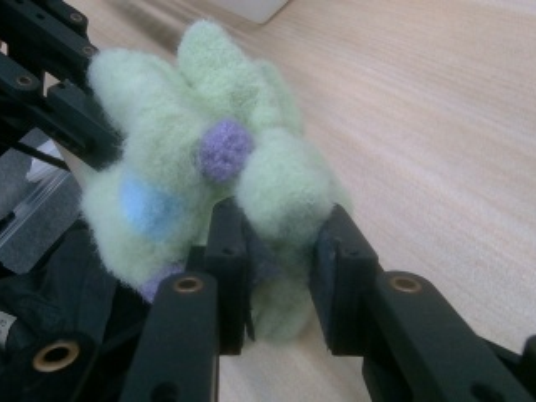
The distance from the small purple pom-pom near 226,144 to the toy near 205,114 is 12 mm.
To grasp the small purple pom-pom near 226,144, the gripper must open about 15 mm.
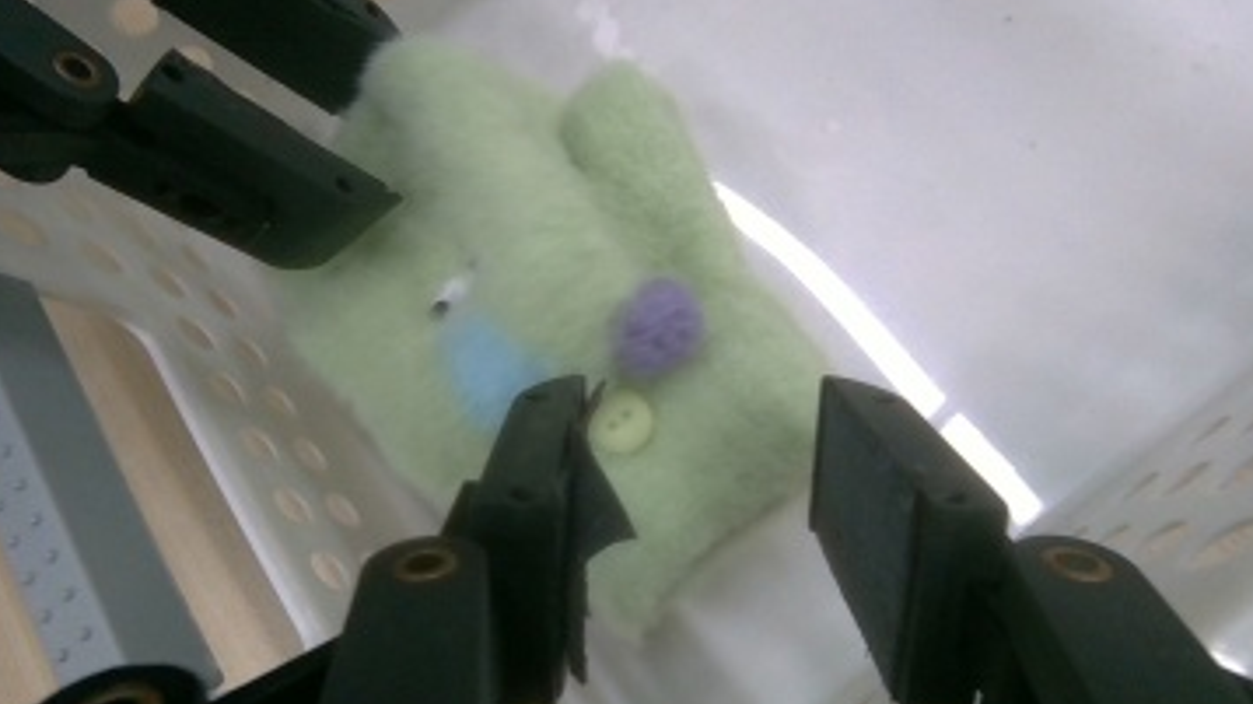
The distance from the toy near 547,267 to the small purple pom-pom near 663,323 is 21 mm.
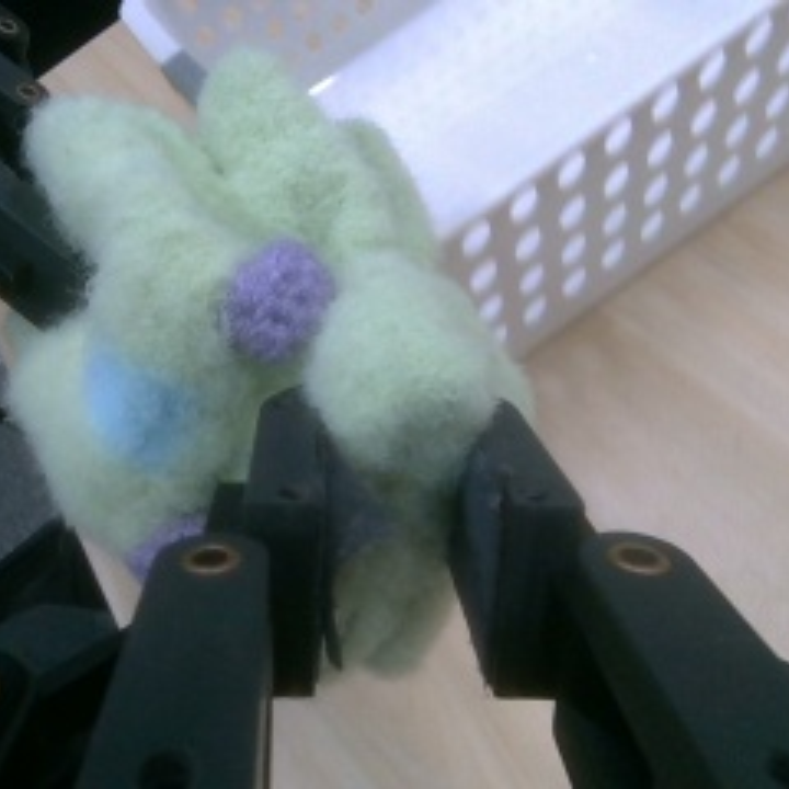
The distance from the small purple pom-pom near 277,300 to the toy near 251,225 is 16 mm.
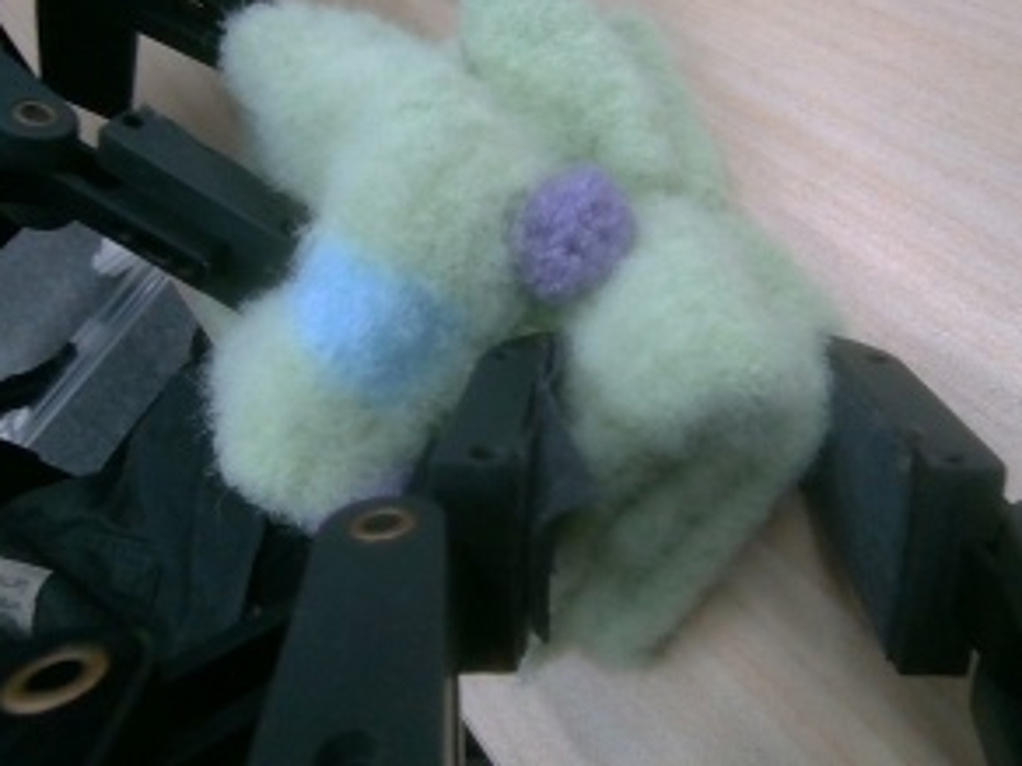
The distance from the small purple pom-pom near 572,229 to the toy near 495,162 is 12 mm.
